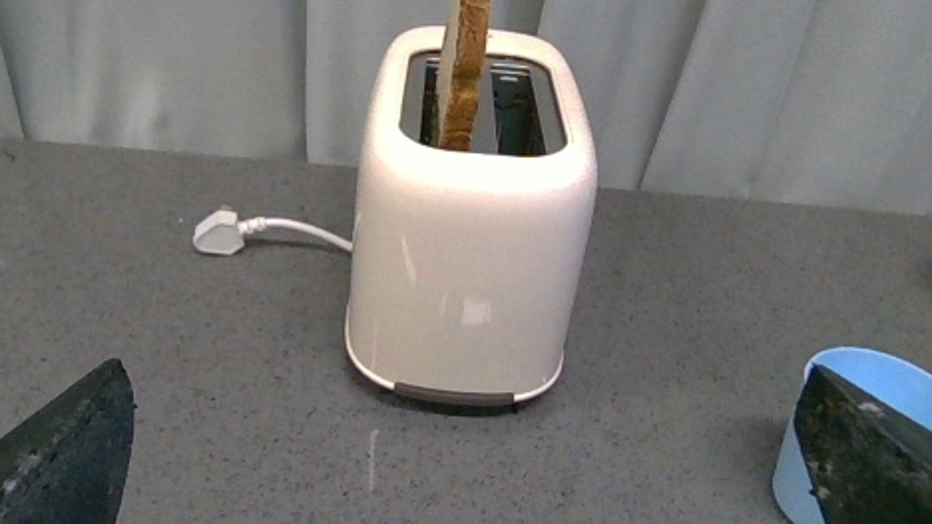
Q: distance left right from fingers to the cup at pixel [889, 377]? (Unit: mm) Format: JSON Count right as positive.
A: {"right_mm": 260}
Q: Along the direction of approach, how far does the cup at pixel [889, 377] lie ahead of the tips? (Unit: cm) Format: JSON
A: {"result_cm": 25.0}
